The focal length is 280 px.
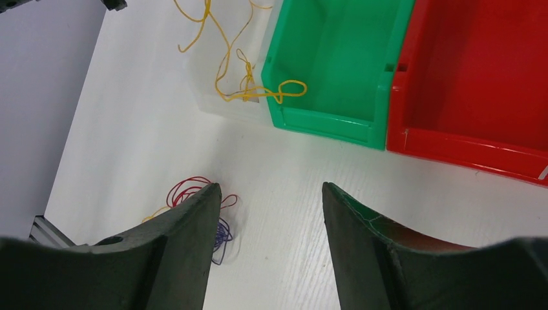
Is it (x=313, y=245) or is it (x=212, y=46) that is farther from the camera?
(x=212, y=46)

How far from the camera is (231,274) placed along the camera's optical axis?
345 mm

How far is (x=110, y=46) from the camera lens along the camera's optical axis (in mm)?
587

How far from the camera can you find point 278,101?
286 mm

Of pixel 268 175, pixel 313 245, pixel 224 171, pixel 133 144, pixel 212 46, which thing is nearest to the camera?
pixel 313 245

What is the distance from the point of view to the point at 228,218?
14.18 inches

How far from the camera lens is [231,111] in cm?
34.4

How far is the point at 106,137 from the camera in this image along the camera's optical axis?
0.536m

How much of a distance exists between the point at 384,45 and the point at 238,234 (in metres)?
0.274

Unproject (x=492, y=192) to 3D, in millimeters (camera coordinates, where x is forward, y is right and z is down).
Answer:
(230, 182, 30)

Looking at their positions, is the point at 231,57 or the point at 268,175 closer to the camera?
the point at 268,175

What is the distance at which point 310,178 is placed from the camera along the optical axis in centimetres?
31.3

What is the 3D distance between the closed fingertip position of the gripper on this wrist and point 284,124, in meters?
0.159

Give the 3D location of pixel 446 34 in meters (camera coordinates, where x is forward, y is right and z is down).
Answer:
(0.264, 0.165, -0.116)

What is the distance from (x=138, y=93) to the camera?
50.7cm

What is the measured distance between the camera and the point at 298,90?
0.312 m

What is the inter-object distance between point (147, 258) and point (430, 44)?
0.940 ft

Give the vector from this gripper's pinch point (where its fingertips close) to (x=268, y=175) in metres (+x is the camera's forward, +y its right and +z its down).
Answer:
(0.191, -0.003, 0.007)

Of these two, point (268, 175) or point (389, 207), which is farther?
point (268, 175)

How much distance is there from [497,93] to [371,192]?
0.447ft

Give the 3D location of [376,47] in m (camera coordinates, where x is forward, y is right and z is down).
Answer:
(0.297, 0.111, -0.116)

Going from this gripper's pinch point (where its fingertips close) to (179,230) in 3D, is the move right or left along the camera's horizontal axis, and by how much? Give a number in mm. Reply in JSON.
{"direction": "left", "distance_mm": 27}

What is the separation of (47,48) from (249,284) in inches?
25.39

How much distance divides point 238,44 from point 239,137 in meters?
0.136

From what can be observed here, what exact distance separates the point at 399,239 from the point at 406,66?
0.566 feet

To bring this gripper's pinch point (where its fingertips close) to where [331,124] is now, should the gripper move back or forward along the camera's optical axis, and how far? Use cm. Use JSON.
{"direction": "forward", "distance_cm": 11.8}

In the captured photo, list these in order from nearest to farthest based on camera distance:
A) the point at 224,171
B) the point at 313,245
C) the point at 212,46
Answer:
the point at 313,245
the point at 224,171
the point at 212,46
